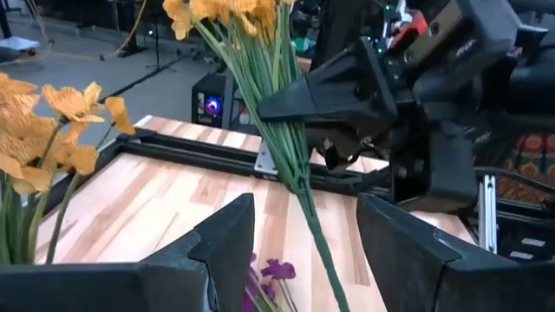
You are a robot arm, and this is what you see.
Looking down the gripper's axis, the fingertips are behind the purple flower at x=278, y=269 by 22.9cm.
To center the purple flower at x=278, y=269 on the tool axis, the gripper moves 1.3cm to the left and 23.4cm down.
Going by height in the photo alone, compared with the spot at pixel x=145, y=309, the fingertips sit higher.
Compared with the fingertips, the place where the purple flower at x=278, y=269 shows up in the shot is lower.
